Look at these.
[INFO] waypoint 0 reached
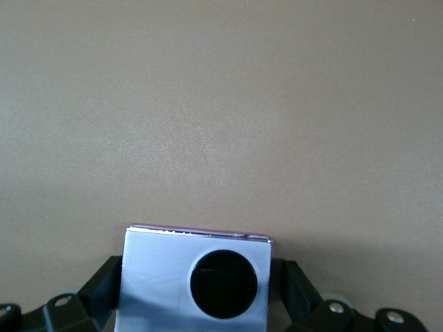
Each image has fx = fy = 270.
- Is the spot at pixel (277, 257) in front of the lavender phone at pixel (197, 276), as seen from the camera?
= No.
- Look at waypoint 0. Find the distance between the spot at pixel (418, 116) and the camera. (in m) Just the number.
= 0.153
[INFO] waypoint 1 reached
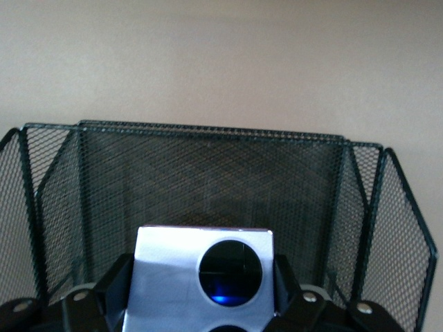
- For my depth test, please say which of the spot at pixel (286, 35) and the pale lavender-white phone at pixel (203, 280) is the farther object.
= spot at pixel (286, 35)
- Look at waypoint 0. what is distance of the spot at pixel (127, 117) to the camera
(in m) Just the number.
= 0.161
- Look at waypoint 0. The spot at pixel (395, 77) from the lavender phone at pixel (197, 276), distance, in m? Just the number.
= 0.158
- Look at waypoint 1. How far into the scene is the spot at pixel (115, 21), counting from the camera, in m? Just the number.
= 0.224
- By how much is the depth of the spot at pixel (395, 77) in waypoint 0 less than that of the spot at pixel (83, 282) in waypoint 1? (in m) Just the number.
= 0.104
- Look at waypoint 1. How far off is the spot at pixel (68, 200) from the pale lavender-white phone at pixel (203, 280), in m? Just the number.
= 0.158
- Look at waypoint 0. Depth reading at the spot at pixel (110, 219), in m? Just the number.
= 0.153
